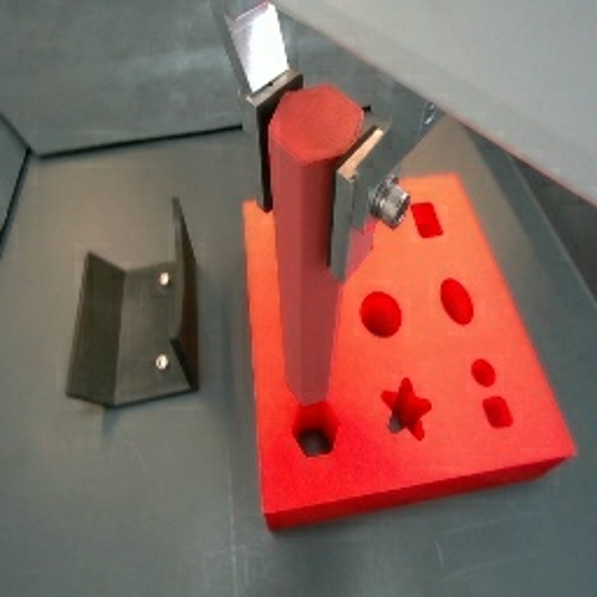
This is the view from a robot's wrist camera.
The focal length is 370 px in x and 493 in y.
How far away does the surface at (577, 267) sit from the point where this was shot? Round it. Depth: 15in.
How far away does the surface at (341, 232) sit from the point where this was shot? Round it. Depth: 5in.
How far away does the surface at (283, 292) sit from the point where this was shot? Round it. Depth: 7in.
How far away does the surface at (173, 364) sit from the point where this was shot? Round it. Depth: 13in.
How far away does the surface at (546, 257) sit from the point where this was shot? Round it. Depth: 16in.
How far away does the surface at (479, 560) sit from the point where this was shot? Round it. Depth: 11in.
